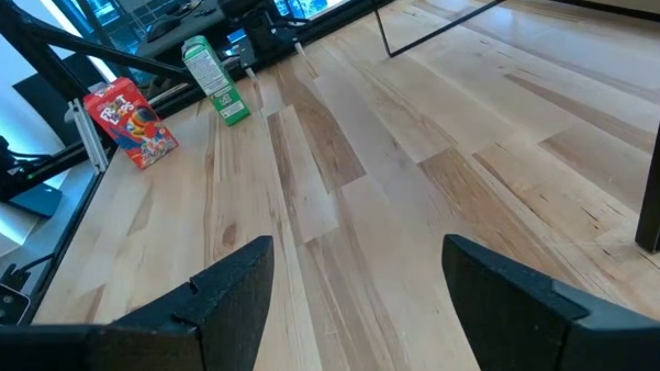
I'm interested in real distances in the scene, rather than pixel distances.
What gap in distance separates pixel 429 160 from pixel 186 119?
20.26 inches

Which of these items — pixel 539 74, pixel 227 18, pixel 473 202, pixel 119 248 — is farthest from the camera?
pixel 227 18

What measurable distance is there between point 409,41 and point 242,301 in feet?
1.778

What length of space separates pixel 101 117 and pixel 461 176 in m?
0.504

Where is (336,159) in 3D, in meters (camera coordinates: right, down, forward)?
(0.007, -0.028, 0.392)

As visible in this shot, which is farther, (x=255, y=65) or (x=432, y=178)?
(x=255, y=65)

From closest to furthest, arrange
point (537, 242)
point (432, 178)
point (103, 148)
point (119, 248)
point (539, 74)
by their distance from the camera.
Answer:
point (537, 242) < point (432, 178) < point (539, 74) < point (119, 248) < point (103, 148)

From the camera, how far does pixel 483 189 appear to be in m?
0.284

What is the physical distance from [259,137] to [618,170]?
1.307ft

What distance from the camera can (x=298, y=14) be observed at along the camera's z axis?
801mm

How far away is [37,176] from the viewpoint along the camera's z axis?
2.445 ft

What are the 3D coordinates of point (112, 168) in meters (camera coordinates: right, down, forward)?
(-0.396, -0.031, 0.642)

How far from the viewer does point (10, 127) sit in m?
2.449

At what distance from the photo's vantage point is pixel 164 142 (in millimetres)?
580

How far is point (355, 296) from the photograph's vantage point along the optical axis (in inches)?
10.20

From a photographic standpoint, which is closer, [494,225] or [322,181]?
[494,225]

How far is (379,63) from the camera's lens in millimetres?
525

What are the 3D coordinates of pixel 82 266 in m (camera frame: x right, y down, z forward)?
(-0.308, 0.101, 0.437)

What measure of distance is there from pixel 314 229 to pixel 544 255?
0.181 m

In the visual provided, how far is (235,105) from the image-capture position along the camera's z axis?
55.4cm

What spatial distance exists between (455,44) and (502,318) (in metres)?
0.476

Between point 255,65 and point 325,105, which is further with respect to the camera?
point 255,65

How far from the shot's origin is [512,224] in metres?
0.252
